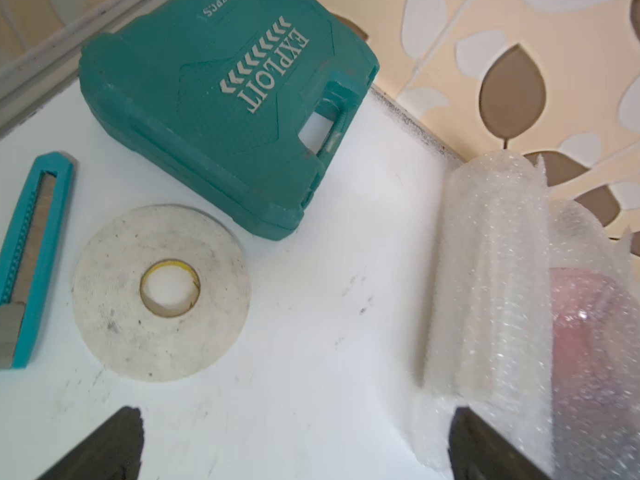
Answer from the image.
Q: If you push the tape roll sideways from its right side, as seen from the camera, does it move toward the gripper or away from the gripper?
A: away from the gripper
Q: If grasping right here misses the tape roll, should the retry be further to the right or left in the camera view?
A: left
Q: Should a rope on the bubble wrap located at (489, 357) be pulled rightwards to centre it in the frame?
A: no
